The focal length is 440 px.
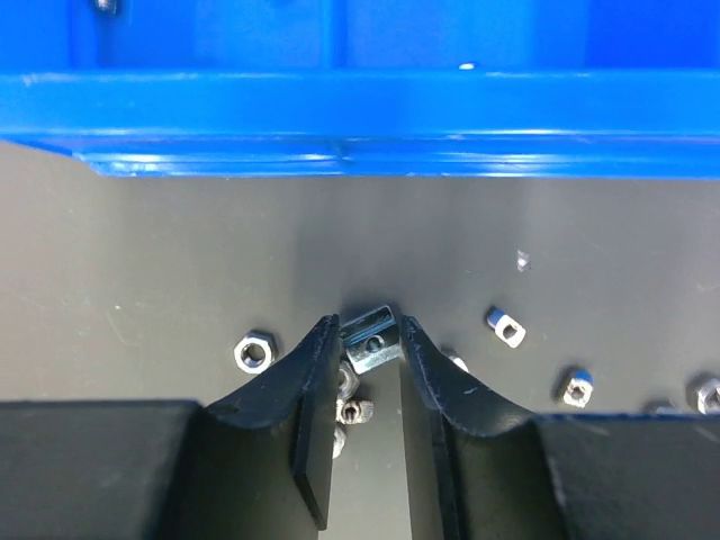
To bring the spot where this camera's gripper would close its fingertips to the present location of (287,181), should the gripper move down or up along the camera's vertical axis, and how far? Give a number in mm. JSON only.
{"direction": "up", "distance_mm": 50}

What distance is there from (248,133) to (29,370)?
14.8cm

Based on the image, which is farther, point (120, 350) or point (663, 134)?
point (120, 350)

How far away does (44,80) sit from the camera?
0.068 metres

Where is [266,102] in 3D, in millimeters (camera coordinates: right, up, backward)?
(-16, 26, -69)

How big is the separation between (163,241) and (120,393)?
58mm

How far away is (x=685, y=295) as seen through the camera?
157mm

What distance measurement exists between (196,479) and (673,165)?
15.9 cm

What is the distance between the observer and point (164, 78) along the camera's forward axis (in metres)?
0.069

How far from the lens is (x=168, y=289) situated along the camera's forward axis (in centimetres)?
15.6

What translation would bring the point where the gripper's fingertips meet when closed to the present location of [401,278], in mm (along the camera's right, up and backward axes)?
(12, 16, -7)

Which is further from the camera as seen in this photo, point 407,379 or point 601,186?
point 601,186

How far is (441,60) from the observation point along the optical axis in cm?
14.5

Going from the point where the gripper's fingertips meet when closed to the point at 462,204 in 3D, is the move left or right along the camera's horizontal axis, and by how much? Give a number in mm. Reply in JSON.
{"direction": "right", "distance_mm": 33}

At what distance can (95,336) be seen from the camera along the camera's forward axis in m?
0.157

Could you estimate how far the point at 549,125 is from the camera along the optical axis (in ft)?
0.227

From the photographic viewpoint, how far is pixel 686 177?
0.481 feet

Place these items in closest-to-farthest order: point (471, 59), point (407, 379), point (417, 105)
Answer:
point (417, 105) → point (407, 379) → point (471, 59)

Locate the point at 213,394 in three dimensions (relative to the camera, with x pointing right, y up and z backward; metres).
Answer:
(-0.056, -0.045, -0.159)

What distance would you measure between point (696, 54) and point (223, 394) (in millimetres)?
199

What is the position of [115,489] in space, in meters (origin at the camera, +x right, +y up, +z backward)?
(-0.018, -0.015, -0.030)

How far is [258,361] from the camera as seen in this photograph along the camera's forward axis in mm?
157

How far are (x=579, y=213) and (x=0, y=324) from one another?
211mm

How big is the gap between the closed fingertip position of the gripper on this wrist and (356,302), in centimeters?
1.2

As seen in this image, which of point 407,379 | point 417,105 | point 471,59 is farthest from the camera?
point 471,59

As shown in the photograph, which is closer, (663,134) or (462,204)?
(663,134)

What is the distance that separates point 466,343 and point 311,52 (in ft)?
0.373
